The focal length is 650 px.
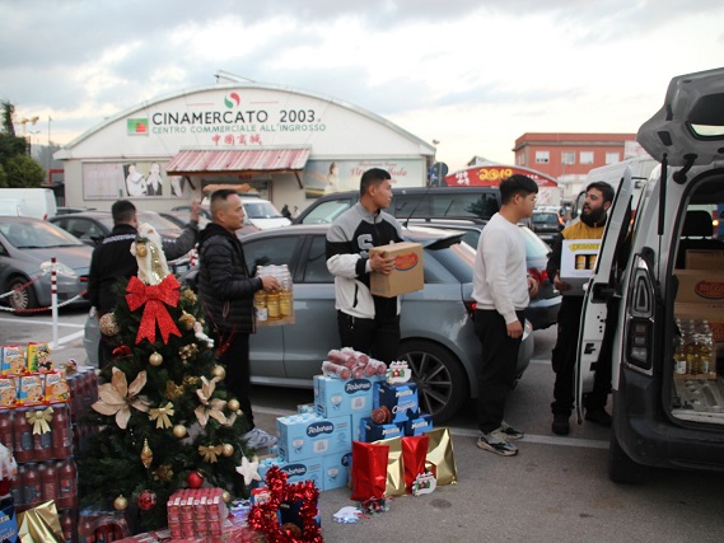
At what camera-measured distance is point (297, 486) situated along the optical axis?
338cm

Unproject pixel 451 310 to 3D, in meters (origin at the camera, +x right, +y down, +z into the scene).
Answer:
(0.70, 0.31, 5.12)

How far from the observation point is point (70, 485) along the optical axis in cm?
328

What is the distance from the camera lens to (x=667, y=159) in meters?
3.74

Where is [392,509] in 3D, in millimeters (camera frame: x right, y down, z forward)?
(182, 1419, 3861)

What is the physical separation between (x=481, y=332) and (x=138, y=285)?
2439mm

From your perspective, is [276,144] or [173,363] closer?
[173,363]

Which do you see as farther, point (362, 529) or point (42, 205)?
point (42, 205)

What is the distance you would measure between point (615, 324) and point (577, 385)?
49cm

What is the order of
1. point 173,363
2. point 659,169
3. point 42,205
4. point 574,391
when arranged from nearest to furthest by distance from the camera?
point 173,363
point 659,169
point 574,391
point 42,205

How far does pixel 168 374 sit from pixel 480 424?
244 cm

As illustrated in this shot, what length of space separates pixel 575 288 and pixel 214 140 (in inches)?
1097

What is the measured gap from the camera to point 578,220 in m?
5.63

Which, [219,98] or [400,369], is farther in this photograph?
[219,98]

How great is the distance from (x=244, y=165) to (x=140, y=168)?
5651 mm

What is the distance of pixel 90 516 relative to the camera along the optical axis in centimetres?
325

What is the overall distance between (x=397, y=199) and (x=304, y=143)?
19955 mm

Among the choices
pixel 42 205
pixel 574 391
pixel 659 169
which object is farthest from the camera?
pixel 42 205

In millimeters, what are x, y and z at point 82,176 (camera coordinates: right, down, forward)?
(-13714, -4676, 31326)

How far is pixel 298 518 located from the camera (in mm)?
3333

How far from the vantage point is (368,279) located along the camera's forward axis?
15.4 ft

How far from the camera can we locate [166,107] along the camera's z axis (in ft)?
100

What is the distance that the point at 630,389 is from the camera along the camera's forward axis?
143 inches
